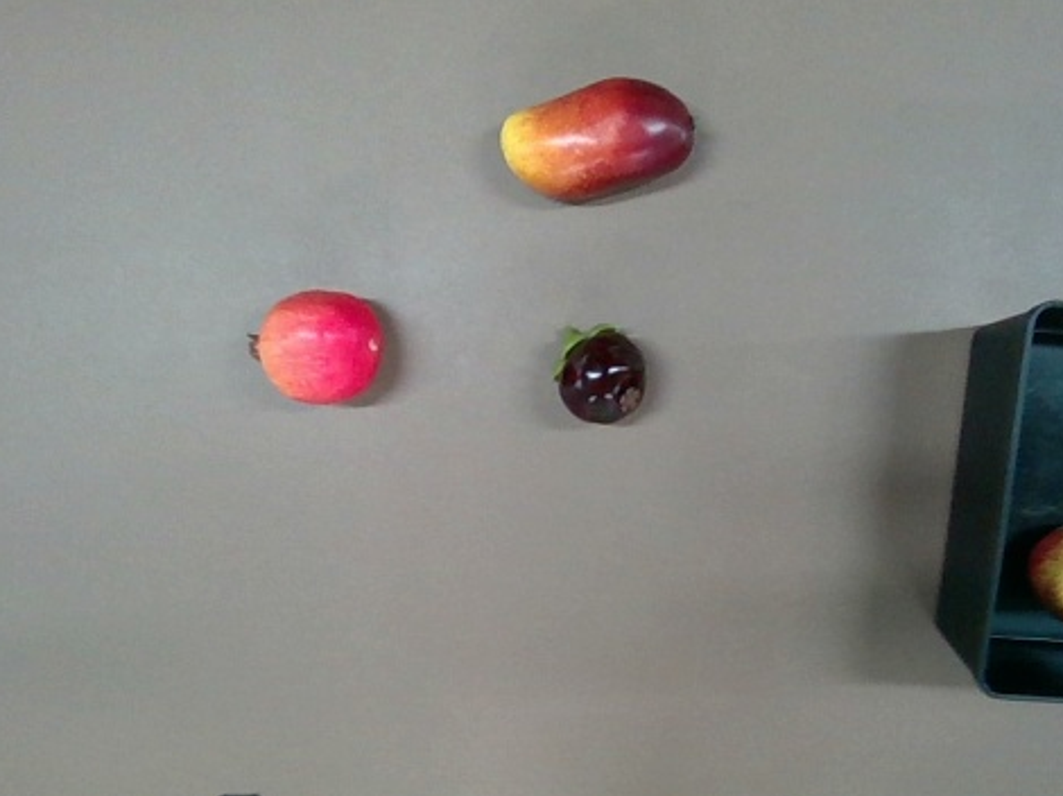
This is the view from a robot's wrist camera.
Do you know how wide the dark purple fruit at pixel (602, 367) is?
2.2 inches
the pink-red round fruit at pixel (315, 347) how wide
3.3 inches
distance the dark purple fruit at pixel (602, 367) and the pink-red round fruit at pixel (315, 347)
7.2 inches
